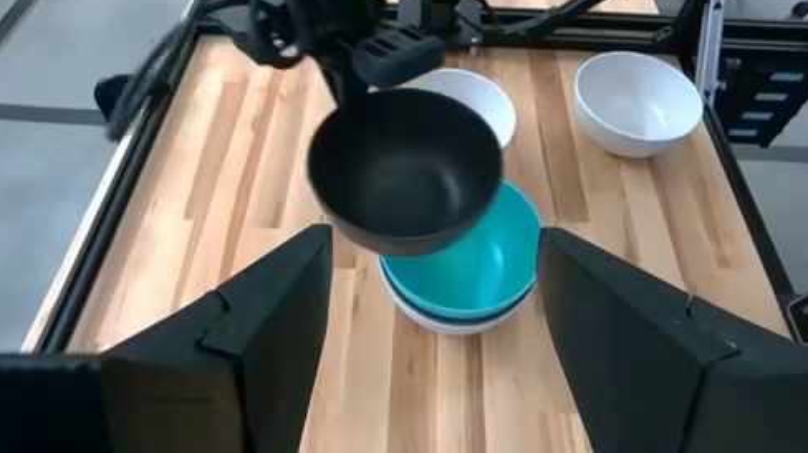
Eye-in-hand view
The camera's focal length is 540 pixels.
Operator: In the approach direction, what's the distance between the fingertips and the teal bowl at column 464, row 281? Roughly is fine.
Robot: roughly 35 cm
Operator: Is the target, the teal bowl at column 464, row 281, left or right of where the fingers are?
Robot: right
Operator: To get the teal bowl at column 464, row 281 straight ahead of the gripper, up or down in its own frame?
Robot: down
